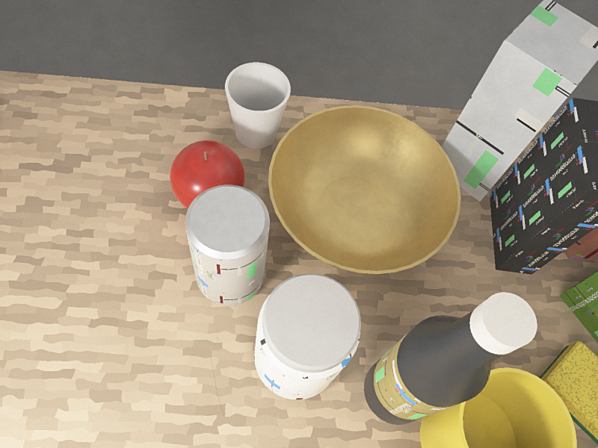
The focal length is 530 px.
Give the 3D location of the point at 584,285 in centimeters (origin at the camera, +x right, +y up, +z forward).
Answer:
(28.4, -6.1, 52.7)

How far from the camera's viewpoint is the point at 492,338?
27.8 cm

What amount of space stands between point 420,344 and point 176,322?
0.24m

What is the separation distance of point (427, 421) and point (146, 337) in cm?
26.2

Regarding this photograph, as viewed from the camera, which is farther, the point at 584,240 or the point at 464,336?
the point at 584,240

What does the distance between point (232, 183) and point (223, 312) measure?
12.4 cm

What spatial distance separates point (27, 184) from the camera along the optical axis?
544 millimetres

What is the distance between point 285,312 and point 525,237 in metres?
0.26

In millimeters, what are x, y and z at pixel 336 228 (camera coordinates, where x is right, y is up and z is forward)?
(39, -5, 553)

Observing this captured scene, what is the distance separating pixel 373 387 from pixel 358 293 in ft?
0.34

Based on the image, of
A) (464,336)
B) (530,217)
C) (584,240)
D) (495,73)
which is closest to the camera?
(464,336)

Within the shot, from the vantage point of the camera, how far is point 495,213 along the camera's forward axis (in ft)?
1.87

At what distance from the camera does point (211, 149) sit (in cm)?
50.6

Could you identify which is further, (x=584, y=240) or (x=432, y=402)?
(x=584, y=240)

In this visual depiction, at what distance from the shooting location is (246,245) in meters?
0.41

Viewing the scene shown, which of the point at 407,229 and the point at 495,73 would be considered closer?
the point at 495,73

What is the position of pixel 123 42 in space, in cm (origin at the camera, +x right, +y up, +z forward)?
(-52.6, 54.6, 159.1)

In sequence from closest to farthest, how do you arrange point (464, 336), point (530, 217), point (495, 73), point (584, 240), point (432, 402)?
point (464, 336) < point (432, 402) < point (495, 73) < point (530, 217) < point (584, 240)

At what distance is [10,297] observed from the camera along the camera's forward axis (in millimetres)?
491

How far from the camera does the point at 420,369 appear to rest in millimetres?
350

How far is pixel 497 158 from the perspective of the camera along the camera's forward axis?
1.734ft

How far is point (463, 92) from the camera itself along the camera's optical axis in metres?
1.64

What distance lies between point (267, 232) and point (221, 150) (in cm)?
13.1
